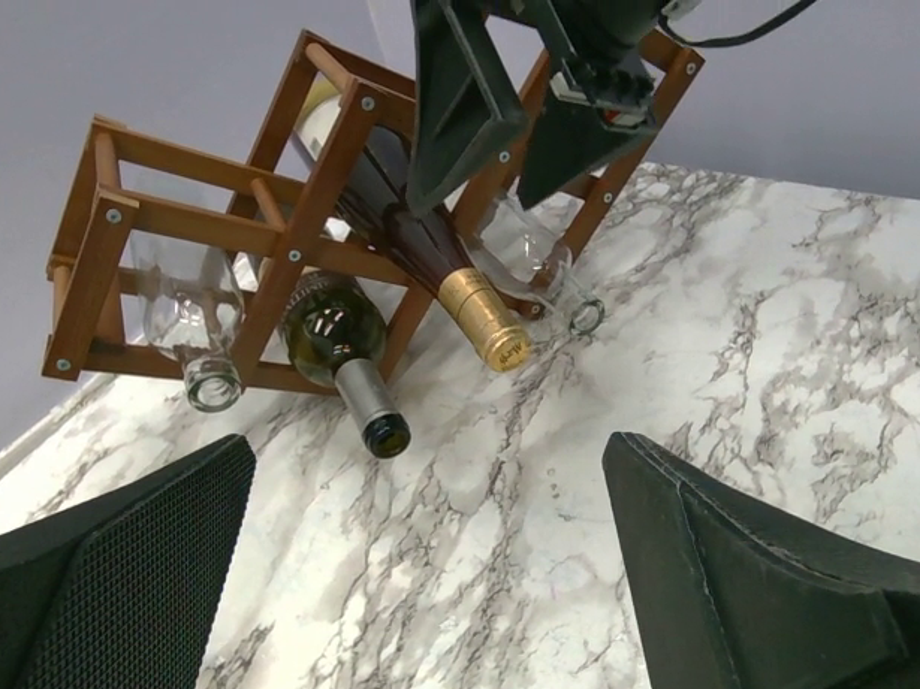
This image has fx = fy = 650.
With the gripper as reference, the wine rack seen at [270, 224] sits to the left.
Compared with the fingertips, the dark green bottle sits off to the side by 7.7 centimeters to the left.
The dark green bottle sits 44.4 centimeters from the camera.
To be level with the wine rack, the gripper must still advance 25.2 centimeters.
